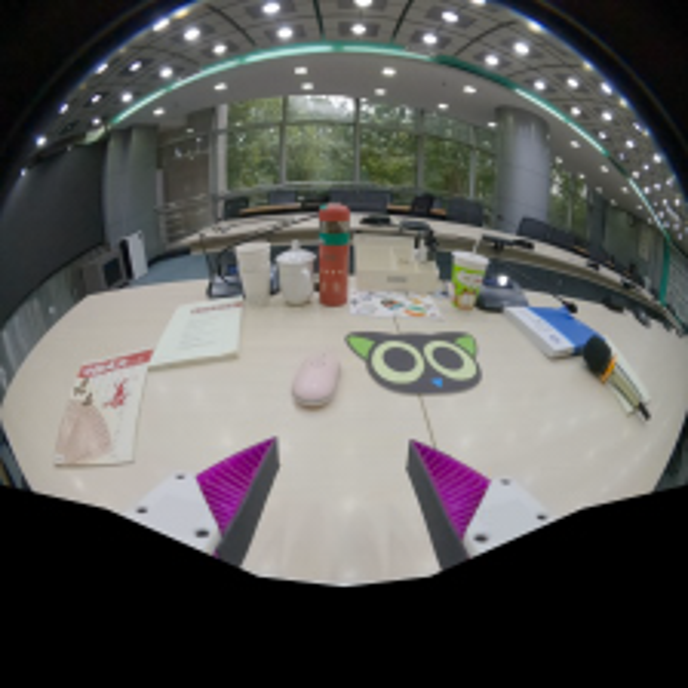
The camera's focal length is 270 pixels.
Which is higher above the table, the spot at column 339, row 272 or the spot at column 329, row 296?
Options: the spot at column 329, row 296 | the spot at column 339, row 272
the spot at column 339, row 272
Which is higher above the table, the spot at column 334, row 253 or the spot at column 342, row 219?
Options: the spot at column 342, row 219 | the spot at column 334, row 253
the spot at column 342, row 219
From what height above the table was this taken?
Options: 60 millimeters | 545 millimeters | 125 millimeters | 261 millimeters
261 millimeters
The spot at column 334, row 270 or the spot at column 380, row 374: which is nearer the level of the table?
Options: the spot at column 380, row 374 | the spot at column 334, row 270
the spot at column 380, row 374
